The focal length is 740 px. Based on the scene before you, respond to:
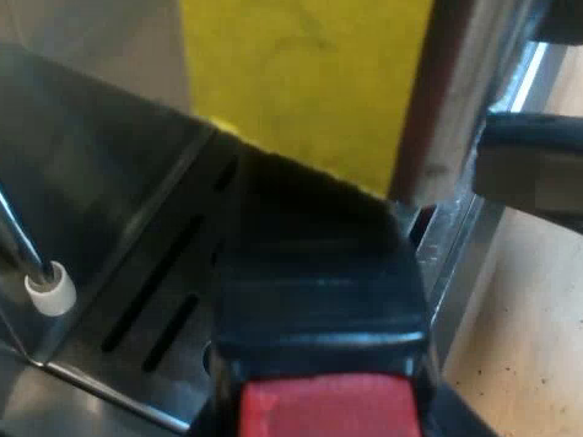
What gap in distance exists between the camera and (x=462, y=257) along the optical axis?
0.291m

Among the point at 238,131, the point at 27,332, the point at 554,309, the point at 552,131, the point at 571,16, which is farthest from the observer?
the point at 554,309

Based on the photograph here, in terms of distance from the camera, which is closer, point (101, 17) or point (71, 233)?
point (101, 17)

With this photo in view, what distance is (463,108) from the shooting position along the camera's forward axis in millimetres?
71

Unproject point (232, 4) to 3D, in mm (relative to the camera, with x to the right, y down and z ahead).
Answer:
(-6, -21, 73)

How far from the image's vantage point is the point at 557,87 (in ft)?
1.420

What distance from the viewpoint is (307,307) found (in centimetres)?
8.7

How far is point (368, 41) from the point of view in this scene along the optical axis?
0.223ft

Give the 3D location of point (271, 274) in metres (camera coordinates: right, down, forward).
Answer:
(-0.002, 0.007, 0.091)

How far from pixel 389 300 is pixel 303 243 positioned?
13 millimetres

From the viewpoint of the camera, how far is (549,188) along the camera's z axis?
0.160 m

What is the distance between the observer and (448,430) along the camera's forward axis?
0.092 meters

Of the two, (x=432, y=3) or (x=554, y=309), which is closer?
(x=432, y=3)

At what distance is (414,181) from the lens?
7.6 cm

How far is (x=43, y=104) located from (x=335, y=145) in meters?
0.148

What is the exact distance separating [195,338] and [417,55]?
0.676ft

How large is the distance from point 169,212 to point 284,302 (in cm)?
20.9

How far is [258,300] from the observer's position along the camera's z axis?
0.088 m

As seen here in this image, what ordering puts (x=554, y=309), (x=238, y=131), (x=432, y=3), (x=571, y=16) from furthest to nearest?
(x=554, y=309) > (x=571, y=16) > (x=238, y=131) > (x=432, y=3)

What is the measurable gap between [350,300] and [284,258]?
0.010 m

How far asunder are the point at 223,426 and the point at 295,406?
0.044 ft

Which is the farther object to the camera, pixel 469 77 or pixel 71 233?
pixel 71 233

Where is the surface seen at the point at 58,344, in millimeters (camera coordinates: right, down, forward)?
(-80, 43, 254)
